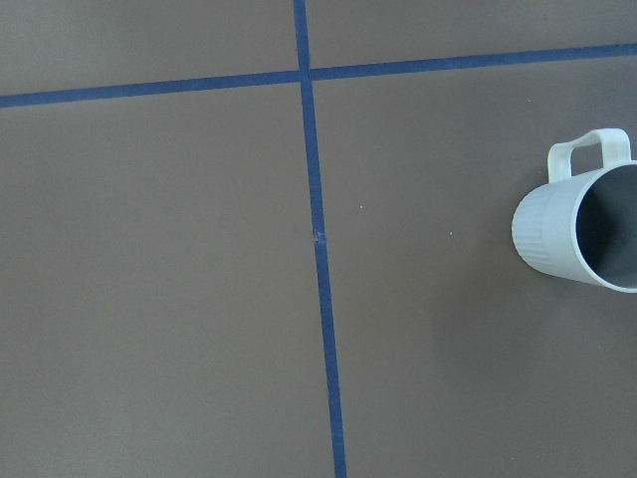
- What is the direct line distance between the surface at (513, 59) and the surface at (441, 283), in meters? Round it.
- 0.20 m
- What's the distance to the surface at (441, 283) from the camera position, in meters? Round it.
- 0.39 m
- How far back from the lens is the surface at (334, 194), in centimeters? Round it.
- 39 cm
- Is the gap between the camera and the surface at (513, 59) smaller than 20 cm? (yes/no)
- no
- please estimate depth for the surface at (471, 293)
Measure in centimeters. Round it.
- 39 cm
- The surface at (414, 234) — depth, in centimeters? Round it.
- 39 cm
